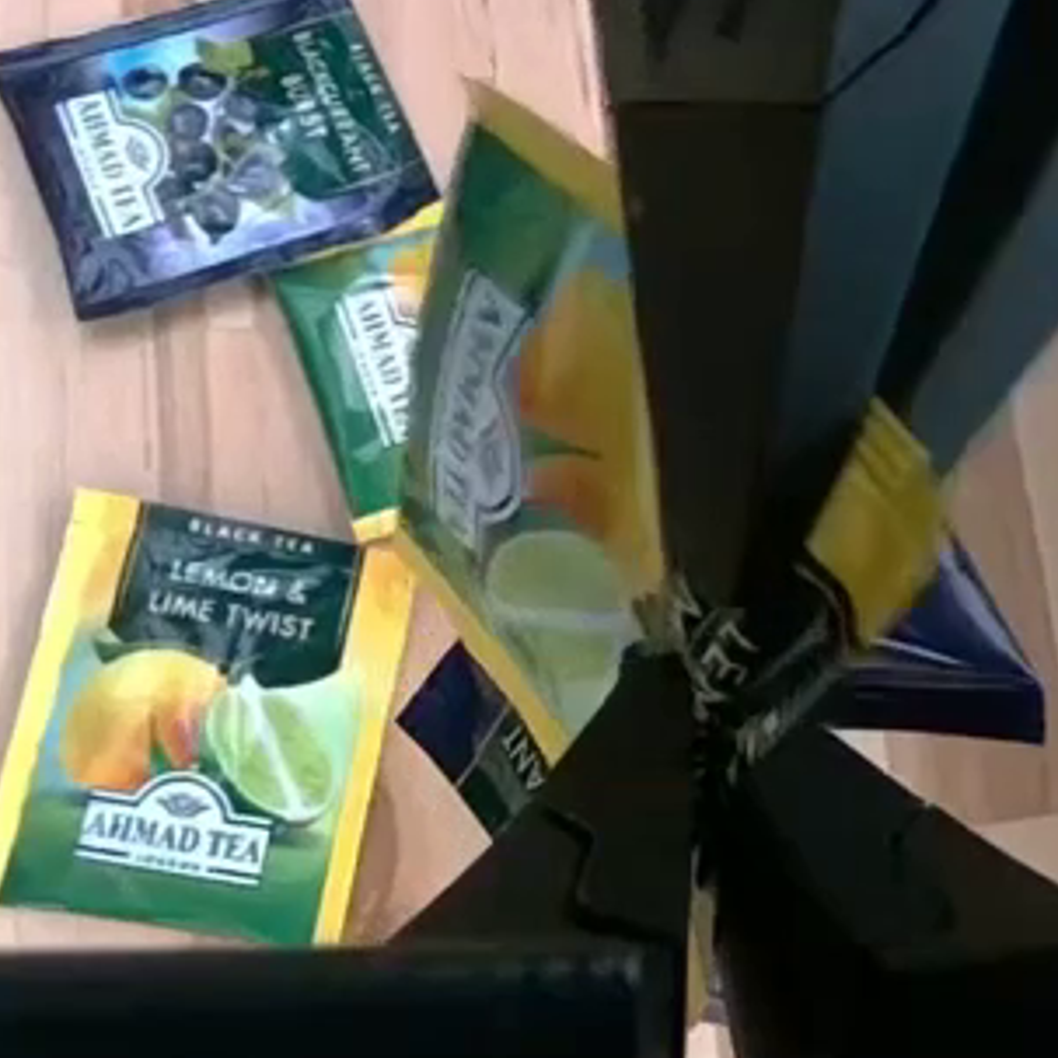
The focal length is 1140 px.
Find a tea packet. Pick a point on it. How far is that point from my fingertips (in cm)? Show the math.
Where the fingertips would meet: at (704, 704), depth ≈ 10.9 cm
Tea packet: at (176, 818), depth ≈ 20.4 cm
Ahead = object depth - fingertip depth = 20.4 - 10.9 = 9.5 cm
Right of the fingertips ≈ -8.6 cm
Down from the fingertips ≈ 3.7 cm
Total distance = √(ahead² + right² + down²) = √(9.5² + (-8.6)² + 3.7²) = 13.3 cm
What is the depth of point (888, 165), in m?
0.068
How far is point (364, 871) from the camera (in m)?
0.212
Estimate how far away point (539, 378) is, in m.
0.116
